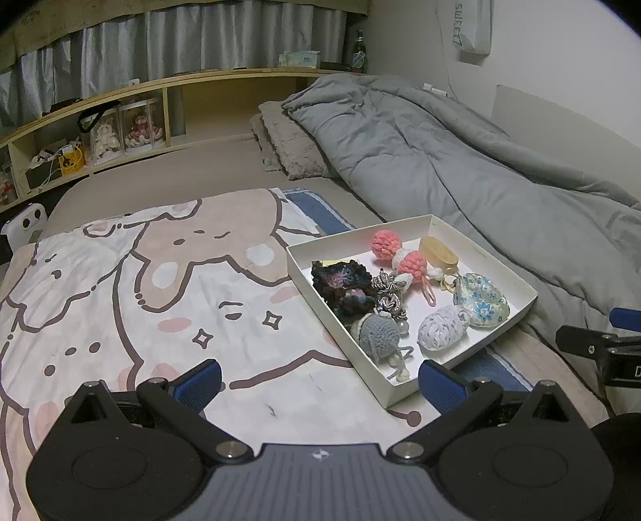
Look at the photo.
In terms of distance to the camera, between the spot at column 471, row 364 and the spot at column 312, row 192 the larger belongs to the spot at column 312, row 192.
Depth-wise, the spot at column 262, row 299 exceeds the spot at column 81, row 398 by 14.1 in.
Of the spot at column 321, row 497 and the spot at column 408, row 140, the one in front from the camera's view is the spot at column 321, row 497.
